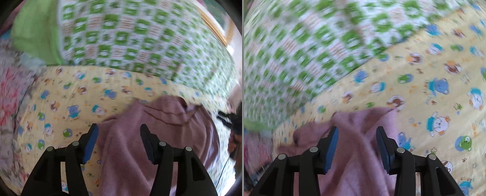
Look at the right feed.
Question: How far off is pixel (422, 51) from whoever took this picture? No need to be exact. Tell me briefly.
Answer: Pixel (422, 51) appears at a camera distance of 18 centimetres.

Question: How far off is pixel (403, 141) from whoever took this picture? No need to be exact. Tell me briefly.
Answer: Pixel (403, 141) appears at a camera distance of 15 centimetres.

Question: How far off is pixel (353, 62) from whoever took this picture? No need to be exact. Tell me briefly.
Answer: Pixel (353, 62) appears at a camera distance of 26 centimetres.

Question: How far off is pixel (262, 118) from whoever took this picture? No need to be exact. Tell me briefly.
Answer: Pixel (262, 118) appears at a camera distance of 37 centimetres.

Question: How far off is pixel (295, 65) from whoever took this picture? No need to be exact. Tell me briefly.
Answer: Pixel (295, 65) appears at a camera distance of 23 centimetres.

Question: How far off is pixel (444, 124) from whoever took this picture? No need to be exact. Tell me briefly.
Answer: Pixel (444, 124) appears at a camera distance of 12 centimetres.

